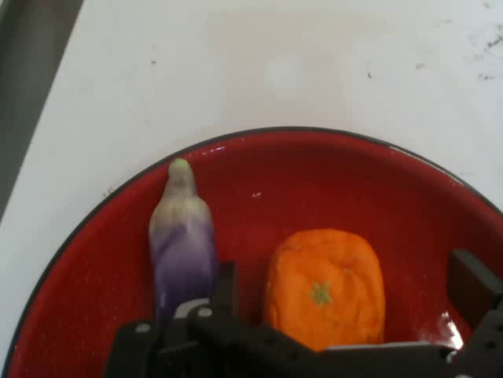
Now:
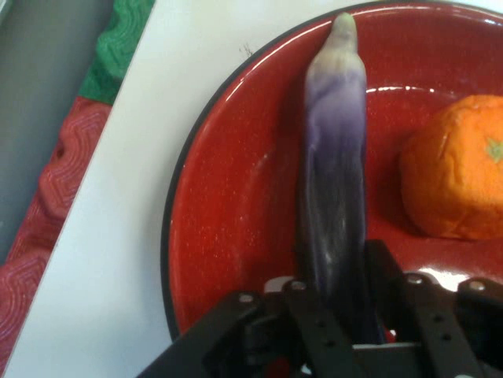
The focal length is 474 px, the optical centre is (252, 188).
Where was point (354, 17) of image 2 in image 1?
[189, 159]
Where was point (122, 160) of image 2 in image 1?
out of view
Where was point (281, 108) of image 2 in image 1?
[138, 255]
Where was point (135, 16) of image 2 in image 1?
hidden
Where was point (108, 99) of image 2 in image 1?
hidden
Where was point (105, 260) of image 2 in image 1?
out of view
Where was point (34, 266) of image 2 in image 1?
out of view
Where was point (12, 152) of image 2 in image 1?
out of view
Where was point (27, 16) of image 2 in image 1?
out of view
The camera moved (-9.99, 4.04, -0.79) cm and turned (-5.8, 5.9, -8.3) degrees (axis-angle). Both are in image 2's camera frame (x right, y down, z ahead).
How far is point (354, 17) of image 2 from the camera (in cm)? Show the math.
Same point in image 1: (189, 159)
Lens distortion: small
Without the rotation = (189, 159) rotated by (5.8, -5.9, 8.3) degrees = (146, 97)
Parallax in x = 146 - 354 = -208 px
Pixels from centre = 146 - 252 = -106 px
Depth = (focal length * move right - pixels from centre * move ahead) / parallax = (474 * (-9.99) - (-106) * (-0.79)) / (-208) = (-4735.26 - 83.74) / (-208) = -4819 / (-208) = 23.2 cm
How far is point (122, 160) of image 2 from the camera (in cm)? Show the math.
Same point in image 1: out of view, so can't triangulate
Depth: about 24.5 cm
